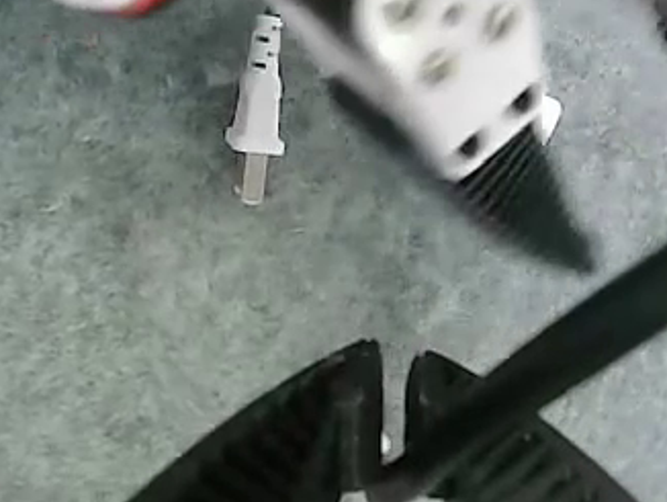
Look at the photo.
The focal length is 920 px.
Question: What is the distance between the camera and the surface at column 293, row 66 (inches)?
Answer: About 11.2 inches.

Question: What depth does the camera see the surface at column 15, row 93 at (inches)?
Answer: About 10.3 inches.

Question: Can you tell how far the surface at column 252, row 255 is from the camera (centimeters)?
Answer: About 29.3 centimeters.

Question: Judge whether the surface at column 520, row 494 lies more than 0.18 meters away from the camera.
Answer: No.

